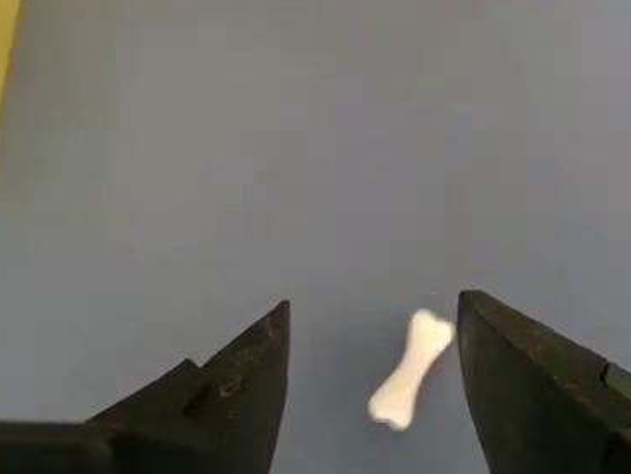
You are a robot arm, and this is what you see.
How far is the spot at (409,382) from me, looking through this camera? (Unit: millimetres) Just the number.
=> 119
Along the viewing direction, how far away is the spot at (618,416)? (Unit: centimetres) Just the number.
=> 6.2
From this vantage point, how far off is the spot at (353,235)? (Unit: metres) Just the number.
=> 0.128
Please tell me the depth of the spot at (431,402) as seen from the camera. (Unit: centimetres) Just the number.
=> 12.1
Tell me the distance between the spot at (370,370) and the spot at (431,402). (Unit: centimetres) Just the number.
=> 1.5
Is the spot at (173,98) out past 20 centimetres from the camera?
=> No
